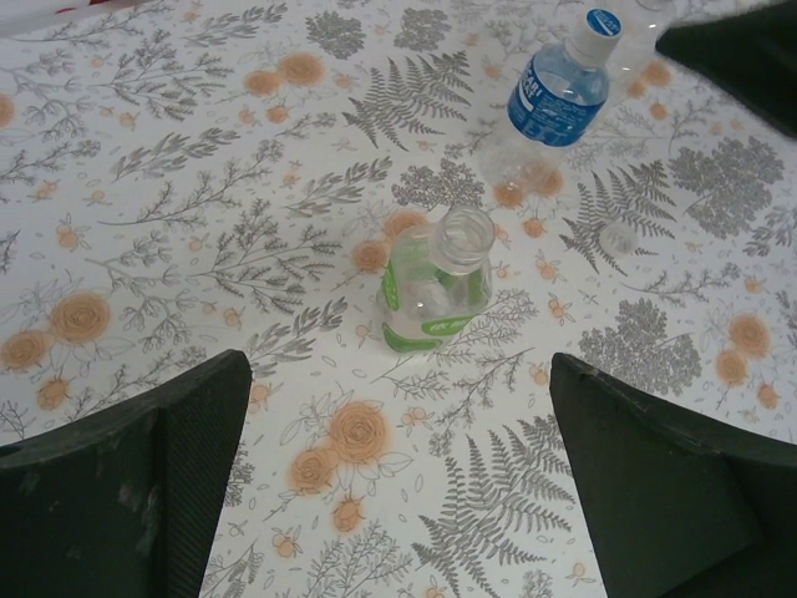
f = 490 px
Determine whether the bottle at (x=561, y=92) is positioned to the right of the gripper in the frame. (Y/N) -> Y.
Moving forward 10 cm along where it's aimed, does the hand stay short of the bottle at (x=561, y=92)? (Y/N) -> Y.
